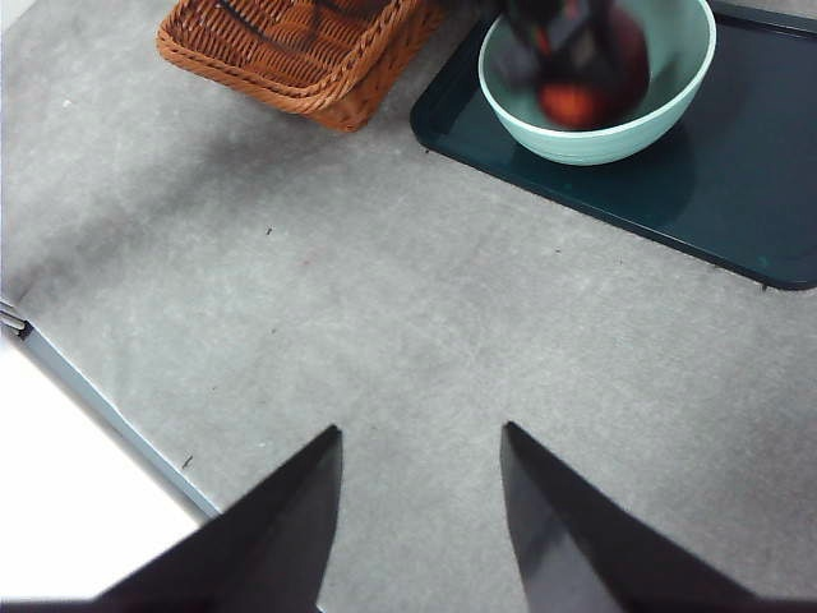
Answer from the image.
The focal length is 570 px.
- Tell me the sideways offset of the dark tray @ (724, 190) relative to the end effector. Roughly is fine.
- 163 mm right.
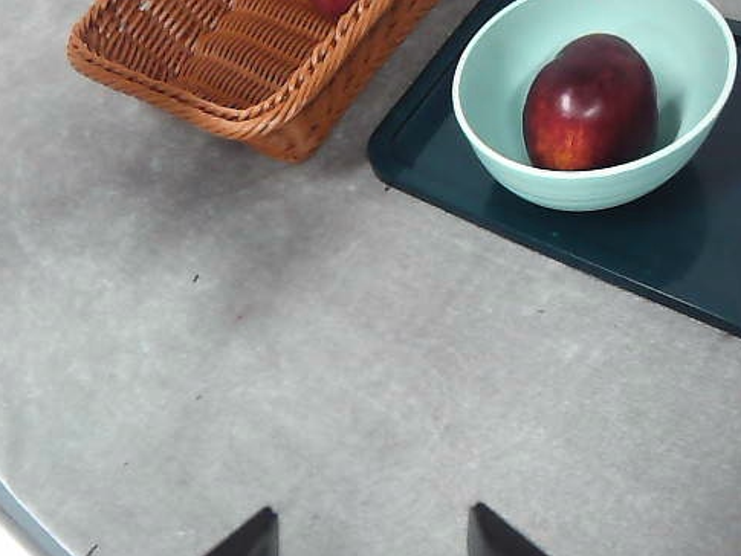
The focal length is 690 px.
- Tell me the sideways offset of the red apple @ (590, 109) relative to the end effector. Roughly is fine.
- 95 mm right.
